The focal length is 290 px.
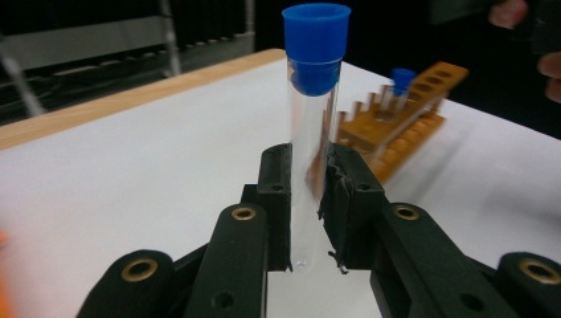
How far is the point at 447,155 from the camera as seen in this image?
361 mm

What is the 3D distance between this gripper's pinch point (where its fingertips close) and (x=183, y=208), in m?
0.191

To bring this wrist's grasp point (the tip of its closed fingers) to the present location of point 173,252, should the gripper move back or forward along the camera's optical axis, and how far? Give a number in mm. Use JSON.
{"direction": "forward", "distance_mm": 121}

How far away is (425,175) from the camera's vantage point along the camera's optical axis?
1.083 feet

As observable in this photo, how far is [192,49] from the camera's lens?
2318 mm

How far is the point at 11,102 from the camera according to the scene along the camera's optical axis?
155.8 centimetres

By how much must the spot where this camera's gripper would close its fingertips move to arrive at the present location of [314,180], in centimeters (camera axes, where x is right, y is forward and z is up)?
(0.0, -2.8, 0.1)

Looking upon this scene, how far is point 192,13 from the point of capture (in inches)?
85.45

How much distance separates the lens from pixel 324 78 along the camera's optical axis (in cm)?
6.7

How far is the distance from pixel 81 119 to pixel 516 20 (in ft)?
1.619

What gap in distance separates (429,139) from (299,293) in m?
0.283

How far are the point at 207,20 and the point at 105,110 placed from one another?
2152 millimetres

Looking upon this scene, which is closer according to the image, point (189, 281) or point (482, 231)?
point (189, 281)

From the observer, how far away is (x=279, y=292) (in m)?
0.215

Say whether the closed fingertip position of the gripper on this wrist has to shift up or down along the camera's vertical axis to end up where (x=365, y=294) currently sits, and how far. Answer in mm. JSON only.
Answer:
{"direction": "down", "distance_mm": 95}

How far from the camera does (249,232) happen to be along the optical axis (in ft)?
0.216

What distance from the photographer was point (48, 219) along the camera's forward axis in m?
0.252

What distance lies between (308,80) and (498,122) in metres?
0.496

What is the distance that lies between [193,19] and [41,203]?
2281 mm

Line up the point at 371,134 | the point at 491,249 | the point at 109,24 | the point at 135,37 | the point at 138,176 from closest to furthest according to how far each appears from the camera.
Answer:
1. the point at 371,134
2. the point at 491,249
3. the point at 138,176
4. the point at 109,24
5. the point at 135,37

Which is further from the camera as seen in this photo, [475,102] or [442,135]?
[475,102]

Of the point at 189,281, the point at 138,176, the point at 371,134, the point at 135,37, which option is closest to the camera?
the point at 189,281

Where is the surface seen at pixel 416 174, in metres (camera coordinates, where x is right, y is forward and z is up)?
(0.156, 0.330, -0.017)

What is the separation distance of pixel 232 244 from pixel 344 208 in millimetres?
33

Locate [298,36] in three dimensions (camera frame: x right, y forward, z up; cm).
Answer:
(0.4, 6.1, 2.6)

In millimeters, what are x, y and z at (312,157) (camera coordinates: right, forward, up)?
(9, 81, 1)
